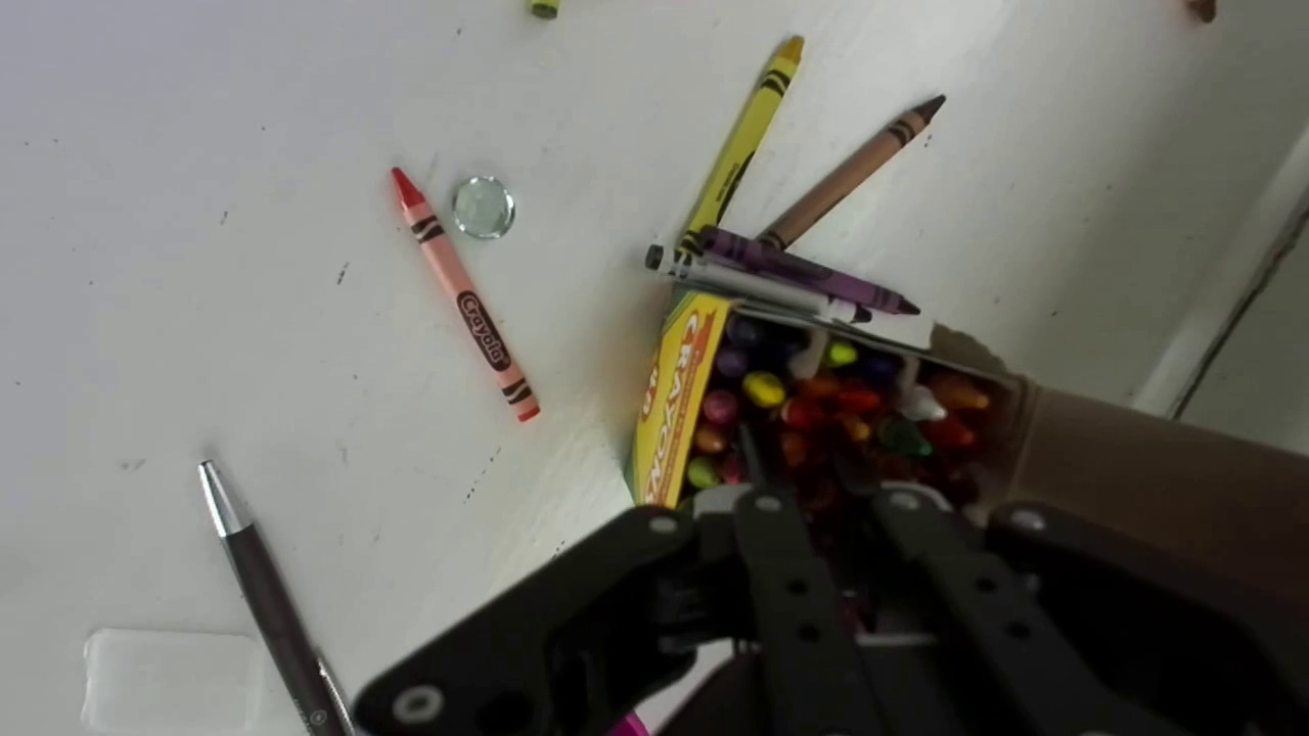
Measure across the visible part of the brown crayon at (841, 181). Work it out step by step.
Physical size ≈ 8.1 cm
Opposite edges: (769, 244), (942, 95)
Apparent size = √((942 - 769)² + (244 - 95)²) = 228 px
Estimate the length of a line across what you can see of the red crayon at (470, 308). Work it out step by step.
Physical size ≈ 9.2 cm
Opposite edges: (392, 168), (531, 418)
Apparent size = √((531 - 392)² + (418 - 168)²) = 286 px
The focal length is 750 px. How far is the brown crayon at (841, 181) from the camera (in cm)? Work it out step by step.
Depth = focal length · physical size / apparent size = 750 · 8.1 / 228 = 26.6 cm
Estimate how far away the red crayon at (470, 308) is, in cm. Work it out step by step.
Depth = focal length · physical size / apparent size = 750 · 9.2 / 286 = 24.1 cm
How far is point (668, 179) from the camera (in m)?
0.254
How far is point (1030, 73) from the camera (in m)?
0.270
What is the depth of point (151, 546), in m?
0.247
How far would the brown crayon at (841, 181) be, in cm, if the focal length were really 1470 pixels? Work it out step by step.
Depth = focal length · physical size / apparent size = 1470 · 8.1 / 228 = 52.2 cm
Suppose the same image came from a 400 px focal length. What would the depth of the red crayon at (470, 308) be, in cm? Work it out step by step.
Depth = focal length · physical size / apparent size = 400 · 9.2 / 286 = 12.9 cm
